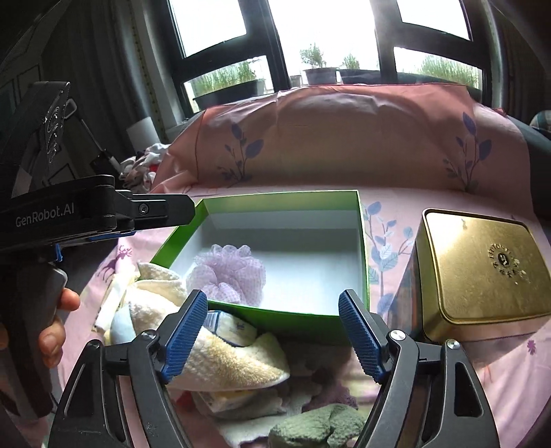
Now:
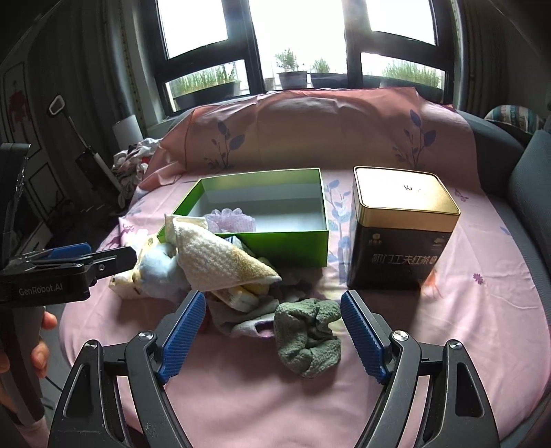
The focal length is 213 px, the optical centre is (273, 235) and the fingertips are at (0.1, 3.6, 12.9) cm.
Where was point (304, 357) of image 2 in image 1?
out of view
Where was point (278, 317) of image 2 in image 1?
[274, 438]
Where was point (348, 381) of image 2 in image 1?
out of view
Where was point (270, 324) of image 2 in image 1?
[263, 440]
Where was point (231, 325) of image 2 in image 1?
[217, 420]
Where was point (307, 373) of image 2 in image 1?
out of view
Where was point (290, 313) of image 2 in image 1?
[290, 440]
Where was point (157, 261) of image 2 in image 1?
[127, 327]
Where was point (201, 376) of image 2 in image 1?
out of view
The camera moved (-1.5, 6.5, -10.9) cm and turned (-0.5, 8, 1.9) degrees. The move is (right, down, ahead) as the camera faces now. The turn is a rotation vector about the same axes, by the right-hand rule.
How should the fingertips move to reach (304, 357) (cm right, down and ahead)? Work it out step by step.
In image 1: out of view, so can't triangulate
Estimated depth ≈ 19.7 cm
Right of the camera ≈ 3.2 cm
Down from the camera ≈ 12.8 cm
From the fingertips = (right, down, depth) - fingertips = (3.2, 12.8, 19.7) - (0.1, 3.6, 12.9) = (3.1, 9.2, 6.8) cm
If I closed now, would that point be between the fingertips? no
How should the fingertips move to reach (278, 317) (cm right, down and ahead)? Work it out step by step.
In image 1: (274, 438)
Lens distortion: too large to triangulate
Estimated depth ≈ 21.6 cm
Right of the camera ≈ 0.5 cm
Down from the camera ≈ 8.7 cm
From the fingertips = (right, down, depth) - fingertips = (0.5, 8.7, 21.6) - (0.1, 3.6, 12.9) = (0.4, 5.1, 8.7) cm
If I closed now, would that point be between the fingertips? no
